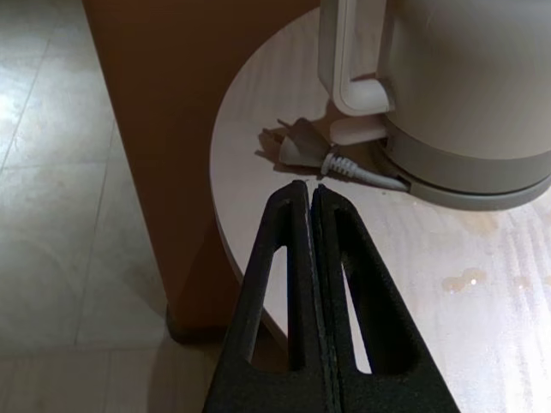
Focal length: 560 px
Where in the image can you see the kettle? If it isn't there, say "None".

481,51

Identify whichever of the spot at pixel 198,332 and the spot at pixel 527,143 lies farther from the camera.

The spot at pixel 198,332.

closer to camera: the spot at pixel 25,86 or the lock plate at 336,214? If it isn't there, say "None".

None

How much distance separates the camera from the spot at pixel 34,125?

1.83 m.

